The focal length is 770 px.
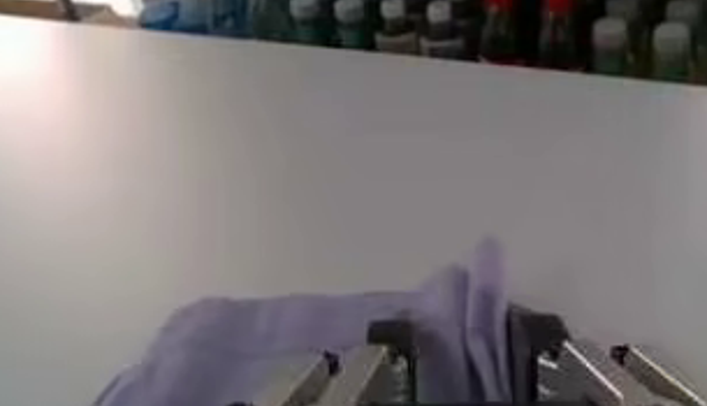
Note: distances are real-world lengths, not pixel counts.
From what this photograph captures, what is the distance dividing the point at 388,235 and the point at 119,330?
0.306 ft

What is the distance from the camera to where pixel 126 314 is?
26.8 cm

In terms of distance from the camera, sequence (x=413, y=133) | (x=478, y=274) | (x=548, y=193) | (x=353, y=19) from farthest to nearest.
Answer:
(x=353, y=19) > (x=413, y=133) > (x=548, y=193) > (x=478, y=274)

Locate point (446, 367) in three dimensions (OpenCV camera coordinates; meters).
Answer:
(0.029, 0.051, 0.240)

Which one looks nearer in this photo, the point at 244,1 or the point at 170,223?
the point at 170,223

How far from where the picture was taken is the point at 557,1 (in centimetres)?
85.1

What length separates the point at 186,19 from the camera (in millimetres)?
1203

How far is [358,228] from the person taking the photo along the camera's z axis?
0.28 metres

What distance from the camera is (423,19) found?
98.9 centimetres

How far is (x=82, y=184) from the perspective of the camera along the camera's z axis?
1.117 feet

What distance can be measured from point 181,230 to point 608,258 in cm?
15.7

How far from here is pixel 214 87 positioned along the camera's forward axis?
391 millimetres

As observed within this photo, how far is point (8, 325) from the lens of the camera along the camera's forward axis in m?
0.28

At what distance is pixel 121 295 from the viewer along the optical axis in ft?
0.91

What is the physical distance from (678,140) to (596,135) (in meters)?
0.03

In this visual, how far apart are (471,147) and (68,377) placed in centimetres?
16.4

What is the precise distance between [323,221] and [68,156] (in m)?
0.14

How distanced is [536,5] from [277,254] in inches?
28.90

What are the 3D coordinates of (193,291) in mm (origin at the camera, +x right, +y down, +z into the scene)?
(-53, 29, 269)

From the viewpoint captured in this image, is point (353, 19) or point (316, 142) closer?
point (316, 142)

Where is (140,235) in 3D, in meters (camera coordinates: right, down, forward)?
(-0.079, 0.012, 0.302)

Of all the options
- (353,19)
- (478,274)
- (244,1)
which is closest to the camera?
(478,274)
